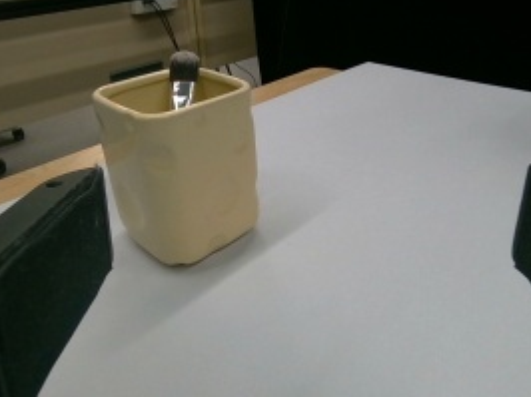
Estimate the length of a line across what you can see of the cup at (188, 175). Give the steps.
Actual size: about 13.2 cm
Edges: (166, 70), (205, 256)
Size in the image = sqrt((205 - 166)^2 + (256 - 70)^2) = 190 px
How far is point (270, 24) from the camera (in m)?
1.552
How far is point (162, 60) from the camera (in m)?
1.653
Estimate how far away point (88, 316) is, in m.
0.252
